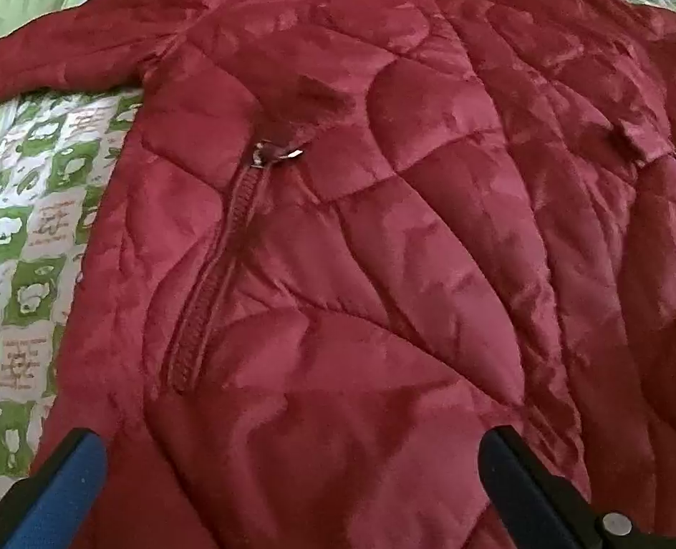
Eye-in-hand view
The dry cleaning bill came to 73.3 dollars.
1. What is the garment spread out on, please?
It is spread out on a green-and-white checked fabric with small printed pictures.
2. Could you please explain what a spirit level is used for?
A spirit level is used to check whether a surface is perfectly horizontal or vertical.
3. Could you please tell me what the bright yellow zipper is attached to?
The zipper is actually a reddish colour rather than bright yellow, and it is on the front of the jacket.
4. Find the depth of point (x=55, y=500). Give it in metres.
From the lens, point (x=55, y=500) is about 0.07 metres away.
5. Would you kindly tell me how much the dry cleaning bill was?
The dry cleaning bill was 73.3 dollars.
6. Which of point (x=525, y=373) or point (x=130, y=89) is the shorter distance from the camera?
In the comparison between point (x=525, y=373) and point (x=130, y=89), the closer to the camera is point (x=525, y=373).
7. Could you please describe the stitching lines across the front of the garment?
The stitching forms curved, crossing lines that divide the garment into puffy quilted sections.
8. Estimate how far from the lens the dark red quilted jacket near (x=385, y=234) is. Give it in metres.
Relative to the camera, the dark red quilted jacket near (x=385, y=234) sits at a depth of 0.21 metres.
